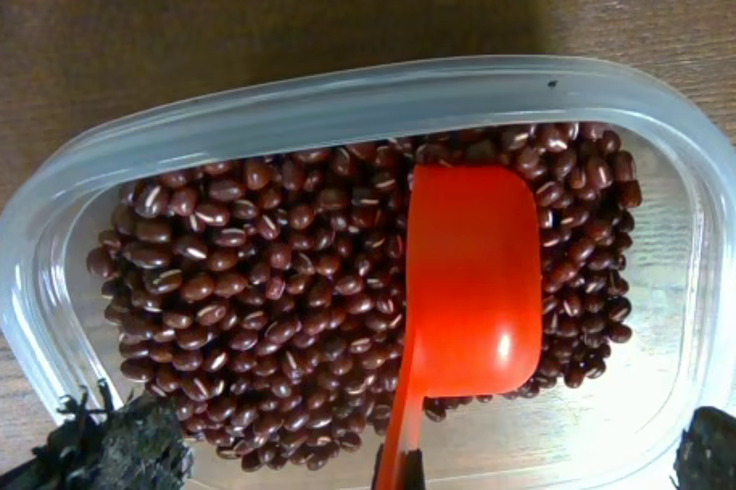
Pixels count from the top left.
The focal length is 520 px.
**Question:** If the gripper swept sideways toward the beans at (250, 303), which of its sides, left or right, would the gripper reach first, as seen from the camera? Answer in JSON.
**Answer:** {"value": "right"}

**Question:** If I tell you to grab whichever is farther right in the image, which do you take, the scoop at (472, 278) or the beans at (250, 303)? Answer in JSON.
**Answer:** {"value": "the scoop"}

